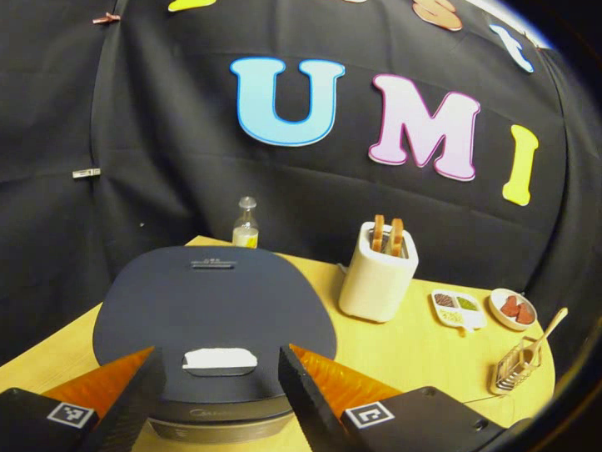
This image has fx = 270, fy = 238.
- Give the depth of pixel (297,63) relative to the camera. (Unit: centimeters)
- Pixel (297,63) sits about 65.0 cm away.
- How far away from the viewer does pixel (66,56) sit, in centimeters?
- Looks like 45.7 cm.
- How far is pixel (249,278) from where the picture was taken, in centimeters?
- About 25.3 cm from the camera.
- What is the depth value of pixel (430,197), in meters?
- Somewhere near 0.744 m.
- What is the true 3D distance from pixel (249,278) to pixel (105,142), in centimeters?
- Somewhere around 87.7 cm.
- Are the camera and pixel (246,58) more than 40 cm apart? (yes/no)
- yes
